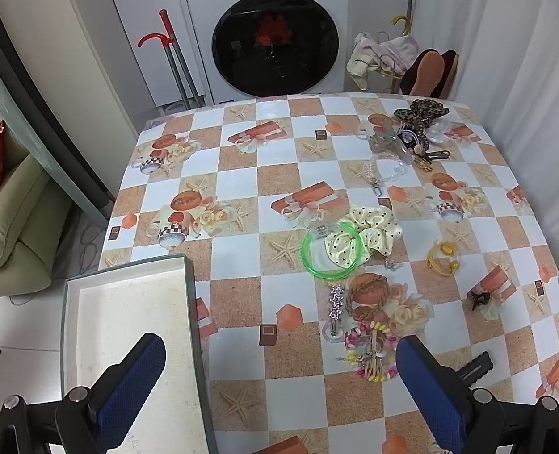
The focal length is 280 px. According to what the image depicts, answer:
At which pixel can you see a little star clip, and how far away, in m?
(336, 302), 0.324 m

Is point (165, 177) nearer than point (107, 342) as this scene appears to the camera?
No

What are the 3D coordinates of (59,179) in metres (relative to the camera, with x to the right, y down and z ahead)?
(-0.858, -0.215, 0.820)

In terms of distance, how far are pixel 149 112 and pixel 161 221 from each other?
2.887 feet

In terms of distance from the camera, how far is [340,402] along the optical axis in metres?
0.259

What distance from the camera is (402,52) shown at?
2.621 ft

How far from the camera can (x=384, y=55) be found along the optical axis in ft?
2.601

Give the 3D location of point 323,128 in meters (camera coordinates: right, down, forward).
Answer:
(0.083, -0.188, 0.497)

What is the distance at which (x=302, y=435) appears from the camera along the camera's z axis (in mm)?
241

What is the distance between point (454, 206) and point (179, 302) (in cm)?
44.5

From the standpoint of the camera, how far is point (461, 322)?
0.293 metres

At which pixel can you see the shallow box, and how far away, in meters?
(130, 313), 0.328 meters

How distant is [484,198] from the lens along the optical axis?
396 millimetres

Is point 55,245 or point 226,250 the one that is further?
point 55,245

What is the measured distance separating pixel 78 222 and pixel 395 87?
1643 mm

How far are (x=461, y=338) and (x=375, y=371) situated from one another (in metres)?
0.130

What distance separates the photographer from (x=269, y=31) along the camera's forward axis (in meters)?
0.865

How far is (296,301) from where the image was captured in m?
0.331

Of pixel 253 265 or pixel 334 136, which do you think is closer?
pixel 253 265
